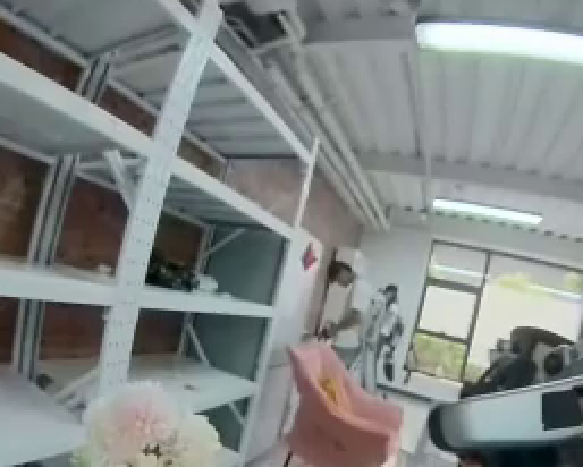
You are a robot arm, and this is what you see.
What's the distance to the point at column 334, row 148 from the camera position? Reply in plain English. In this image, the depth of the point at column 334, row 148 is roughly 329 cm.
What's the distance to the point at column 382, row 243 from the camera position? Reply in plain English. In this image, the depth of the point at column 382, row 243 is roughly 578 cm.
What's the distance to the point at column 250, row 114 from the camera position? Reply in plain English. In this image, the depth of the point at column 250, row 114 is roughly 155 cm.
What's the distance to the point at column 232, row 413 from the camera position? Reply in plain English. In this image, the depth of the point at column 232, row 413 is roughly 171 cm.
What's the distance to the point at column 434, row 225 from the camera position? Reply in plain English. In this image, the depth of the point at column 434, row 225 is roughly 553 cm.
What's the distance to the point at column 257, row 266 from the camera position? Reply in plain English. In this image, the depth of the point at column 257, row 266 is roughly 194 cm.
